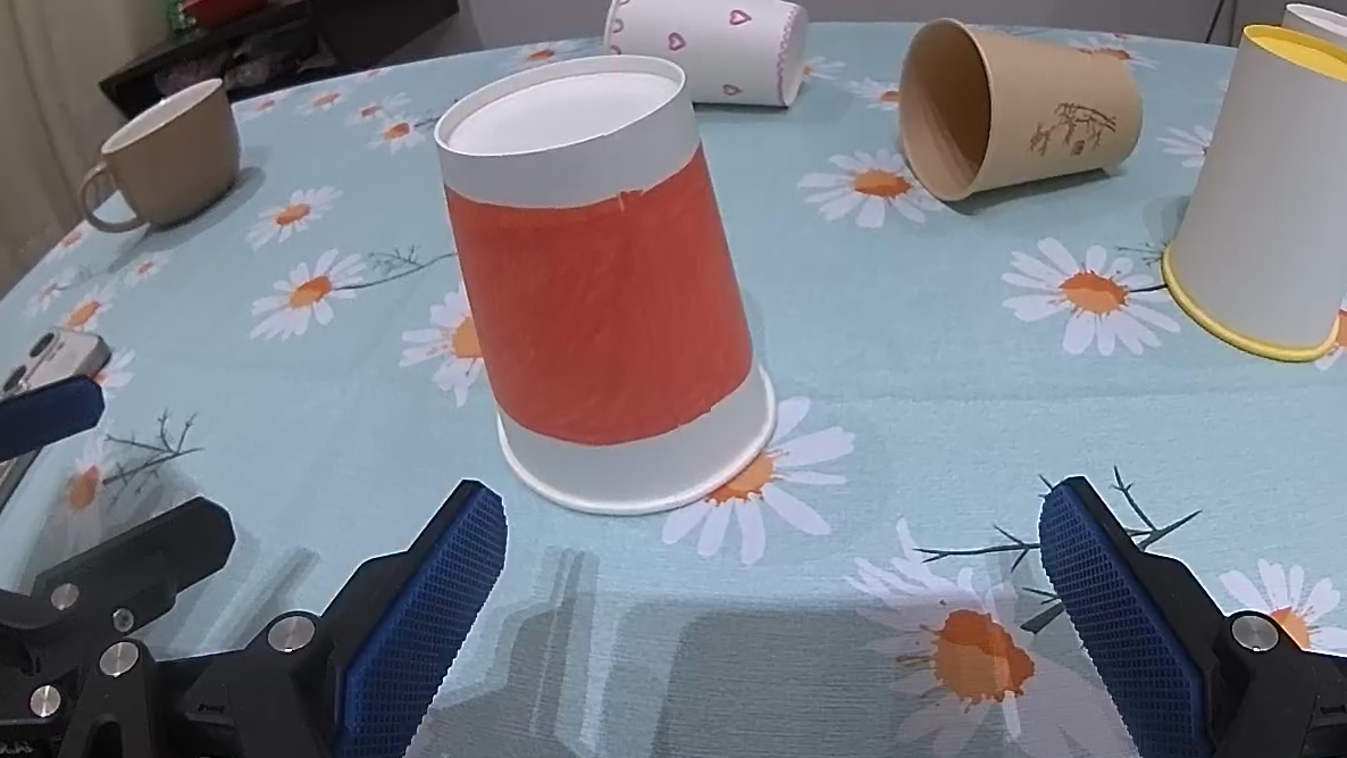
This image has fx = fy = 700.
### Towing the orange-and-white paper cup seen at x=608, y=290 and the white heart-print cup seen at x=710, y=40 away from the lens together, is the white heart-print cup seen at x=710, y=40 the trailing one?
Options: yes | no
no

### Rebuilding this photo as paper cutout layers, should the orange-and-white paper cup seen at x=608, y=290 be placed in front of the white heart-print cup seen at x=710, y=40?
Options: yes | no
yes

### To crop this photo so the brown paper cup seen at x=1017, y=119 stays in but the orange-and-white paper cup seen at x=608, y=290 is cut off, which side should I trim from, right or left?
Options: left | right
left

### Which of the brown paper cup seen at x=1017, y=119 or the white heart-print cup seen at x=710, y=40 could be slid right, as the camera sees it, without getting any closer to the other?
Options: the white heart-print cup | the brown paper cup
the brown paper cup

